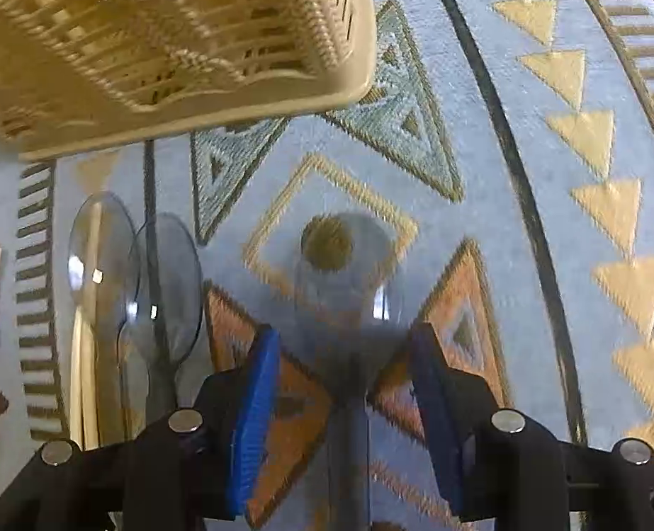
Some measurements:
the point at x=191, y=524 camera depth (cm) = 6
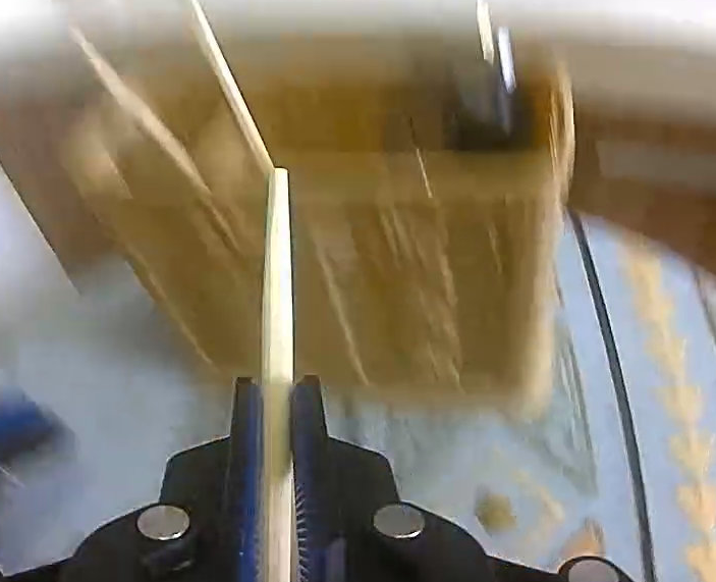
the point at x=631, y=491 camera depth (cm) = 25
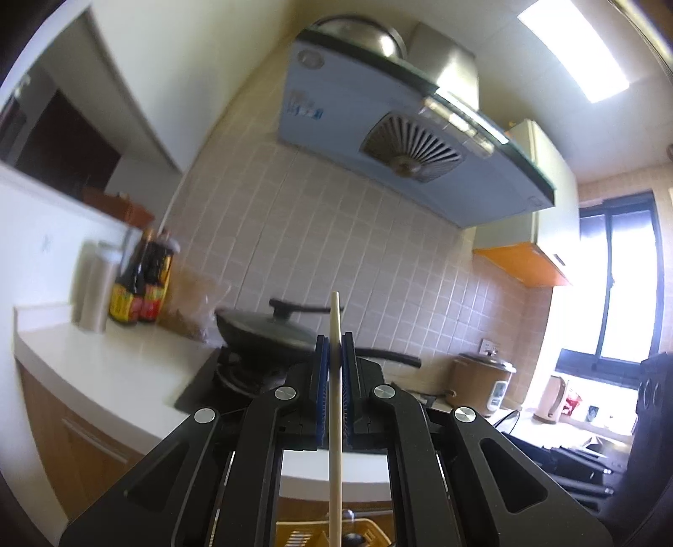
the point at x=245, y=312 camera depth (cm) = 55
